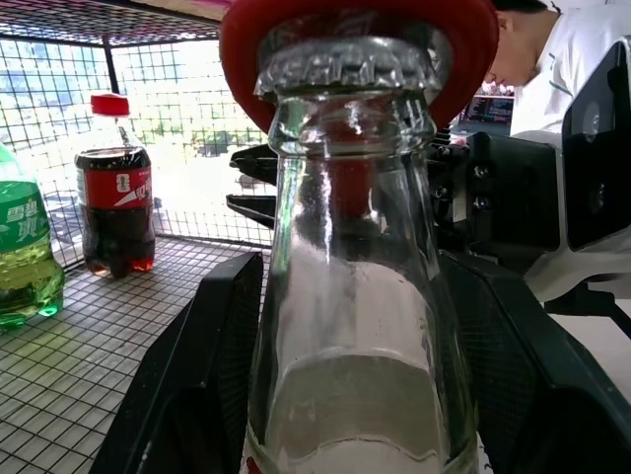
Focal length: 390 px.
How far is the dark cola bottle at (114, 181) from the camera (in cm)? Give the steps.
True span: about 16.4 cm
Opposite edges: (106, 94), (123, 276)
Apparent span = sqrt((123 - 106)^2 + (276 - 94)^2) = 183 px
Depth = focal length * true span / apparent span = 390 * 16.4 / 183 = 35.0 cm
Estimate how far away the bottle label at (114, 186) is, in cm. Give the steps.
True span: about 3.3 cm
Opposite edges: (114, 171), (115, 209)
Apparent span = sqrt((115 - 114)^2 + (209 - 171)^2) = 38 px
Depth = focal length * true span / apparent span = 390 * 3.3 / 38 = 33.9 cm
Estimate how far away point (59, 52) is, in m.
0.38
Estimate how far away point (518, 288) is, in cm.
7.1
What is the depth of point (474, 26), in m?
0.07
